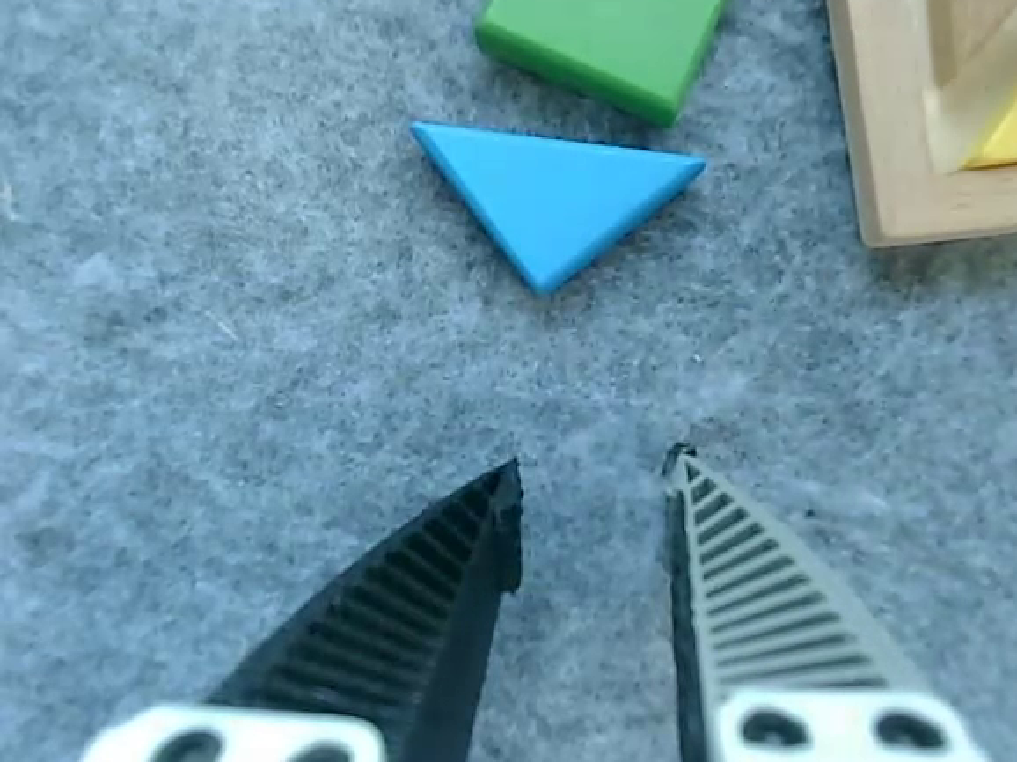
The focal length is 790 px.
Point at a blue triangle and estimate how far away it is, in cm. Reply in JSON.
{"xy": [553, 201], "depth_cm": 12.2}
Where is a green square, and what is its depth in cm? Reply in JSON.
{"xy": [611, 23], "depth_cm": 12.2}
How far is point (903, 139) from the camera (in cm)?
12.2
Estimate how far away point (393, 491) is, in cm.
12.6
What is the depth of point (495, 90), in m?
0.13
